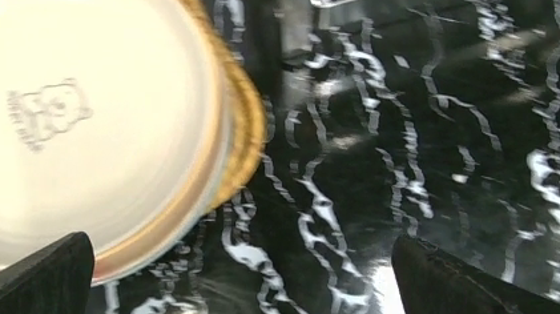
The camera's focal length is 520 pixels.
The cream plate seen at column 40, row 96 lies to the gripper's left.
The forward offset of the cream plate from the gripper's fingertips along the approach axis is 15.9 cm.
